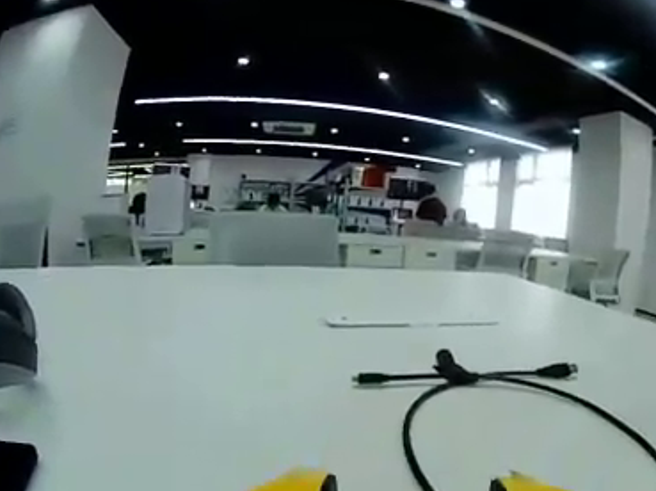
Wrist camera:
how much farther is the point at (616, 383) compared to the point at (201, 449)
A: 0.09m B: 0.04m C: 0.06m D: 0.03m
A
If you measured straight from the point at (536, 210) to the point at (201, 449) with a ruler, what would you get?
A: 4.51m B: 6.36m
B
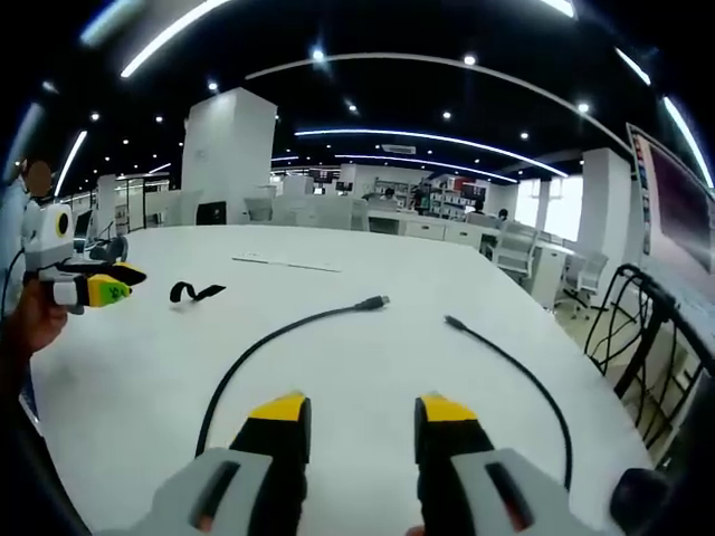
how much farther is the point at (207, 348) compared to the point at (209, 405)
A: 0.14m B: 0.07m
B
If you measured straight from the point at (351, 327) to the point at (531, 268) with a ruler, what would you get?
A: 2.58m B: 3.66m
A
